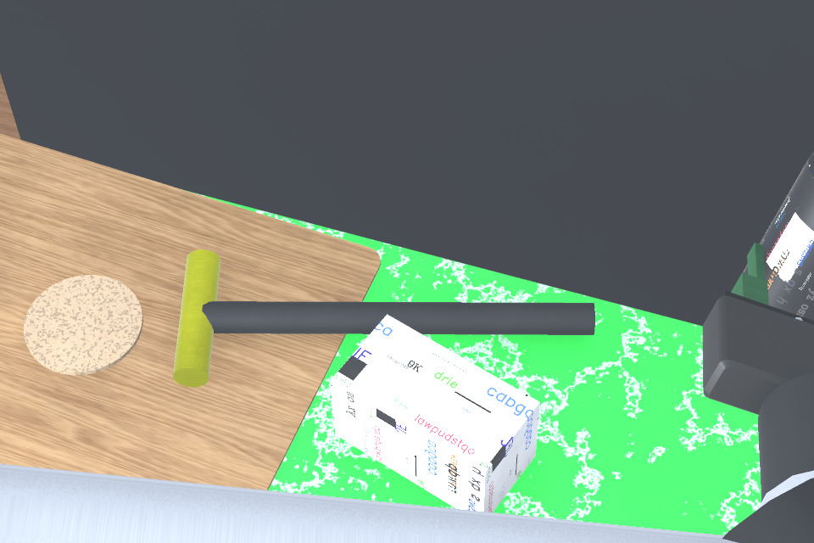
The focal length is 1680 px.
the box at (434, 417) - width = 0.10 m
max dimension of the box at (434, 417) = 0.15 m
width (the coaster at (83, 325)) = 0.09 m
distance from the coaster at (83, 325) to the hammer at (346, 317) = 0.21 m
